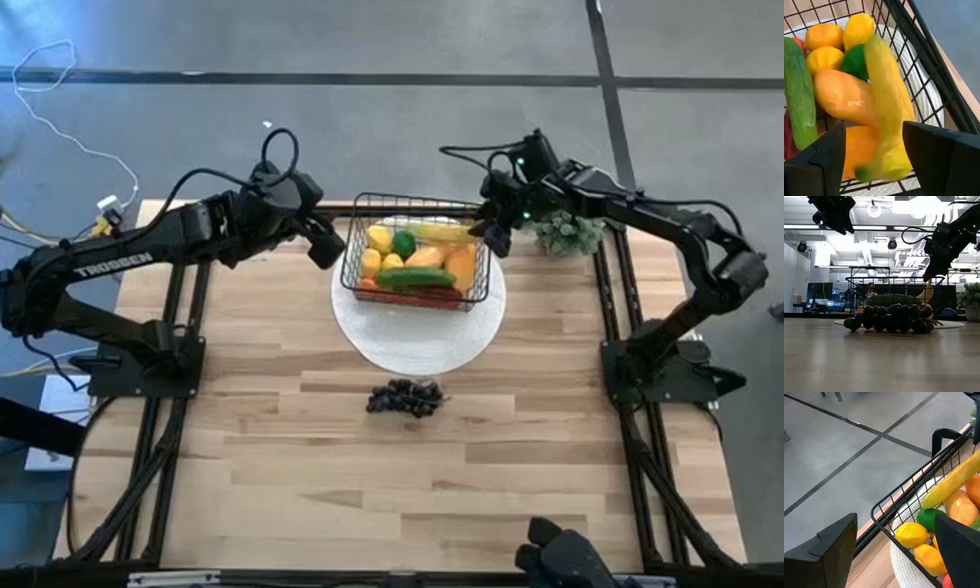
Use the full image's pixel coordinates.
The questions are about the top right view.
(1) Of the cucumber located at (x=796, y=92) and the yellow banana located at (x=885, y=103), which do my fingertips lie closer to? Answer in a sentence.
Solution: The answer is the yellow banana.
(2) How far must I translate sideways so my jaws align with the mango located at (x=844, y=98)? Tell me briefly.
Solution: Estimate: 28 mm to the left.
